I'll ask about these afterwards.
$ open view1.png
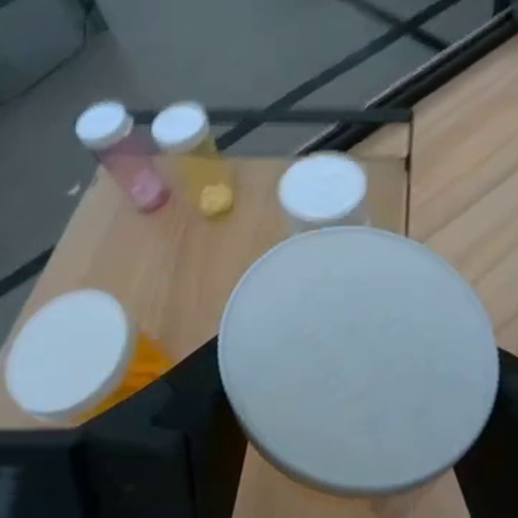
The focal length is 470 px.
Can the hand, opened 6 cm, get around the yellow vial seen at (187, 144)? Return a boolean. True
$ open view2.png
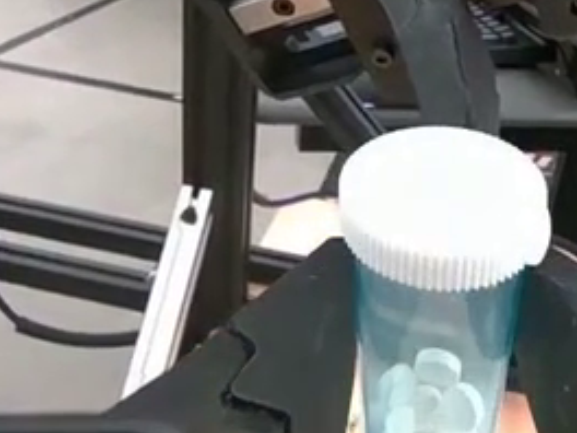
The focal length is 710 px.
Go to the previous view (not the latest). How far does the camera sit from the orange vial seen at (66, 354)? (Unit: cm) 15.4
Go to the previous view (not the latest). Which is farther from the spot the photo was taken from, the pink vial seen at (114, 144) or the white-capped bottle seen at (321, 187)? pink vial
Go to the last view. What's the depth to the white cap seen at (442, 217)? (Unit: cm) 8.7
